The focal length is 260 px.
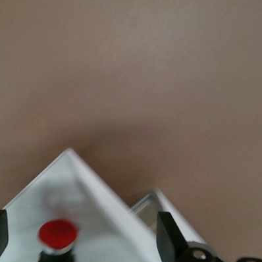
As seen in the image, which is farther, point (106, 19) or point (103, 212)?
point (106, 19)

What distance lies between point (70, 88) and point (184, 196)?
25.1cm

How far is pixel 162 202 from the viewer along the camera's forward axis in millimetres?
409

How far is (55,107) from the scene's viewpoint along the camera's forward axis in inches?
15.23

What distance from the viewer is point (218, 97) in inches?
15.80

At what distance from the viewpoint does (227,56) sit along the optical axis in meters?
0.391

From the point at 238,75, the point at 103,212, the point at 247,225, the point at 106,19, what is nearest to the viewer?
the point at 103,212

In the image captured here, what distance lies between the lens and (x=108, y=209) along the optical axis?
0.859ft

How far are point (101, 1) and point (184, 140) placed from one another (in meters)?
0.244

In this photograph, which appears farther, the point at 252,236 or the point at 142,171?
the point at 252,236

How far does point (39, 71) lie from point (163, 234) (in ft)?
1.056

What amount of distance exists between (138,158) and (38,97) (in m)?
0.184

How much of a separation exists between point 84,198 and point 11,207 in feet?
0.256

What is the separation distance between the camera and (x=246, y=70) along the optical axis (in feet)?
1.301

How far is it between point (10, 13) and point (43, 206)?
287 millimetres

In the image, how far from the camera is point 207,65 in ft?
1.285

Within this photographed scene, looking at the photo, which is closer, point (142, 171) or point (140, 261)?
point (140, 261)

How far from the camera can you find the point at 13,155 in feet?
1.298

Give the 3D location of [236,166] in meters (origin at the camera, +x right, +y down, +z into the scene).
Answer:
(0.165, 0.056, 0.423)

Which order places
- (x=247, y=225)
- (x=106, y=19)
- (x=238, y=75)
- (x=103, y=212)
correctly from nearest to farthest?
1. (x=103, y=212)
2. (x=106, y=19)
3. (x=238, y=75)
4. (x=247, y=225)

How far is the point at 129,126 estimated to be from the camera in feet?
1.312

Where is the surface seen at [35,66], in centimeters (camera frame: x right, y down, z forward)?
(-14.7, -9.8, 37.4)

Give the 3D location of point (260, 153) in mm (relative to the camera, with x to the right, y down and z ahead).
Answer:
(200, 35, 421)
